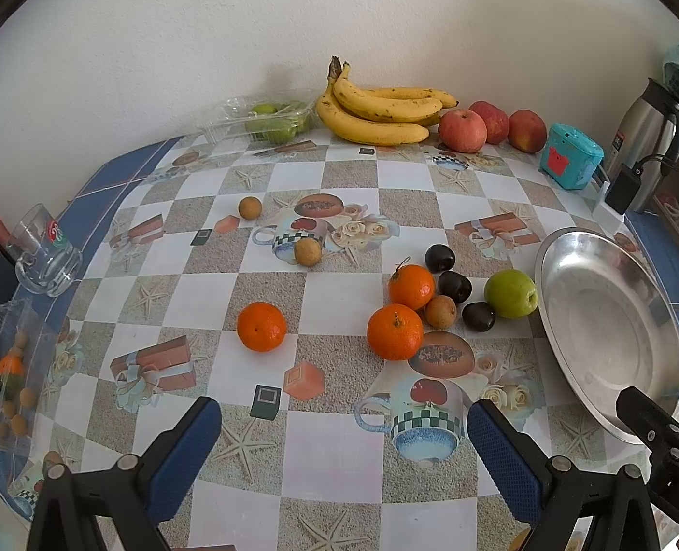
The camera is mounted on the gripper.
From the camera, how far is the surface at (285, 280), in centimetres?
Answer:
Roughly 25.8 cm.
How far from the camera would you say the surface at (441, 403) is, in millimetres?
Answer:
The camera is 183 mm from the surface at (441, 403).
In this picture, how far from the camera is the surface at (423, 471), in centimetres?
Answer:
Estimated at 15.6 cm.
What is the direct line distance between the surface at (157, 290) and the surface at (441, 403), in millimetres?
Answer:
Close to 278 mm.
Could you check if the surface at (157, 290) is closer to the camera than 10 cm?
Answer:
No
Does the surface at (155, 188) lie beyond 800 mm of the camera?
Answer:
No
